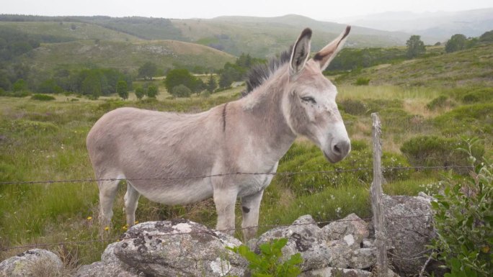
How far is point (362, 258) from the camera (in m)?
3.06
